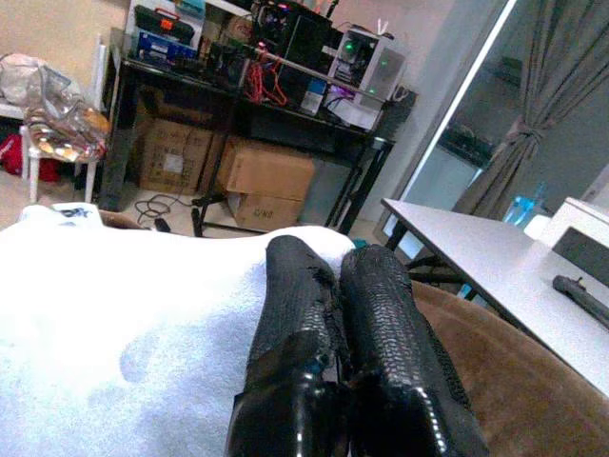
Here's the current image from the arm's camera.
Along the viewing direction, how far away is the spot at pixel [202, 335]? I need it in mm.
Around 94 millimeters

What's the distance from my viewpoint to the spot at pixel [38, 124]? I need it in mm.
Around 1480 millimeters

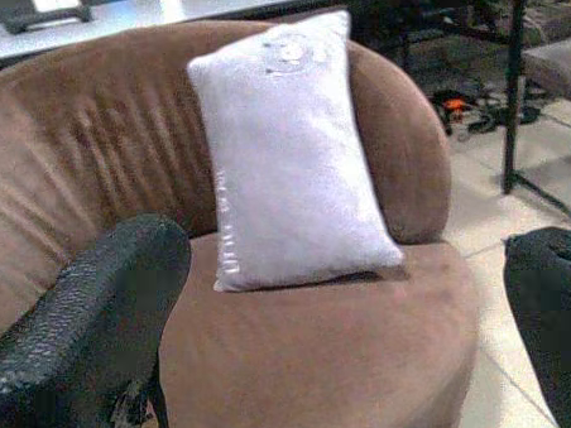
Along the viewing direction, how far away is the spot at pixel [253, 250]? I need it in mm.
Around 736 millimeters

What's the distance from my viewpoint to the spot at pixel [318, 174]? I need it in mm.
Around 727 millimeters

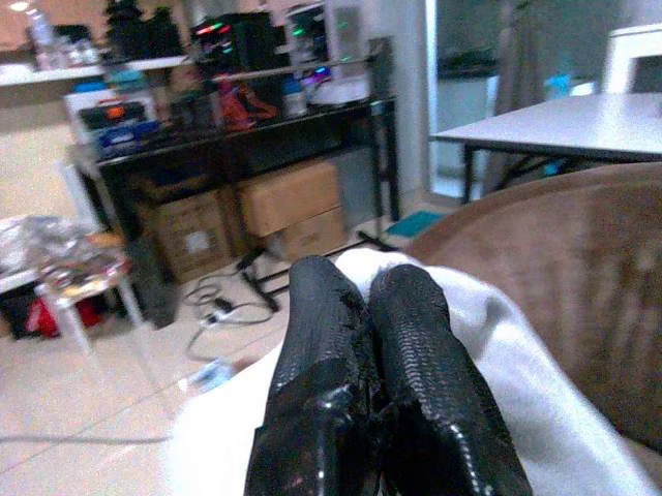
Along the viewing direction, how far away is the spot at pixel [643, 222]? I need it in mm.
Around 554 millimeters

What's the distance from my viewpoint to the spot at pixel [189, 385]? I need it in mm.
Around 1328 millimeters

